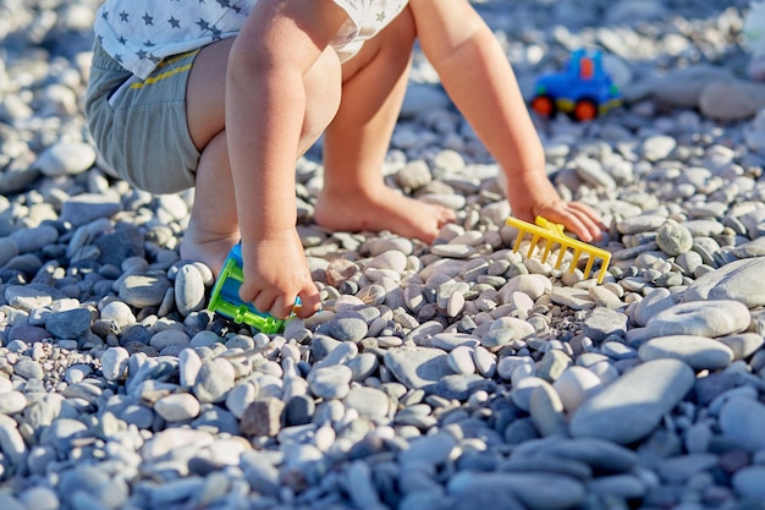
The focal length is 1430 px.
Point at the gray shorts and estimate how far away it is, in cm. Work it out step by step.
Pixel: (142, 122)
Endpoints: (97, 40), (171, 192)
Size in the image = √((171 - 97)² + (192 - 40)²) = 169 px
Physical size ≈ 15.0 cm
Depth = focal length · physical size / size in the image = 1430 · 15.0 / 169 = 126.9 cm
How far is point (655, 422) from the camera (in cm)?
96.8
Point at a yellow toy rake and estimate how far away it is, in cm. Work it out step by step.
Pixel: (561, 241)
Endpoints: (507, 221), (607, 267)
Size in the image = √((607 - 507)² + (267 - 221)²) = 110 px
Physical size ≈ 9.5 cm
Depth = focal length · physical size / size in the image = 1430 · 9.5 / 110 = 123.5 cm
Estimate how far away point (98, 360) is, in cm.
111.3
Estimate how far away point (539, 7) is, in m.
2.323
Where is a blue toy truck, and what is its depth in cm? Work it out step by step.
Pixel: (577, 89)
Endpoints: (530, 104), (610, 80)
Size in the image = √((610 - 530)² + (104 - 80)²) = 84 px
Physical size ≈ 10.0 cm
Depth = focal length · physical size / size in the image = 1430 · 10.0 / 84 = 170.2 cm
